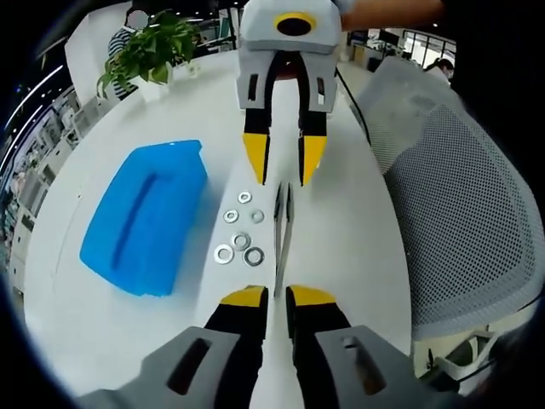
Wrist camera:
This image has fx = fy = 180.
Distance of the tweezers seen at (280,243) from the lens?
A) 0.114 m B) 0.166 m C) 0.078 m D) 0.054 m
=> B
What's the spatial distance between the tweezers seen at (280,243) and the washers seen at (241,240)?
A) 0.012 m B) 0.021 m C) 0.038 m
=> C
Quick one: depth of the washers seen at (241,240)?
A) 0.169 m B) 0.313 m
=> A
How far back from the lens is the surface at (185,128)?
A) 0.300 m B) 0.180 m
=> A
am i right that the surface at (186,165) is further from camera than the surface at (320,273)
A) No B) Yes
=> B
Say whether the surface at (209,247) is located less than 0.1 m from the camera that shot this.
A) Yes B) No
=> B
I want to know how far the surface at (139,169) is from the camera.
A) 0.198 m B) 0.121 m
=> A
